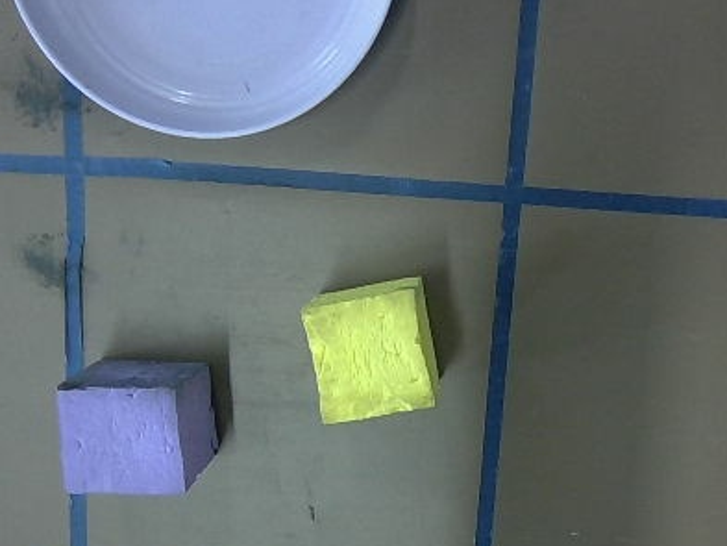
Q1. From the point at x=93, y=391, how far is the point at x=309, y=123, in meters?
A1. 0.18

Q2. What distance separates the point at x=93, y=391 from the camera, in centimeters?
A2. 44

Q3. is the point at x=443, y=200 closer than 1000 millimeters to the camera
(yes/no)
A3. yes

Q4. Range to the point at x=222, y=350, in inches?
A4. 19

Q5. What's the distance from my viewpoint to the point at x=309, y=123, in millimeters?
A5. 474

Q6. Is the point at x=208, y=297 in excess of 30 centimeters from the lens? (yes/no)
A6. yes

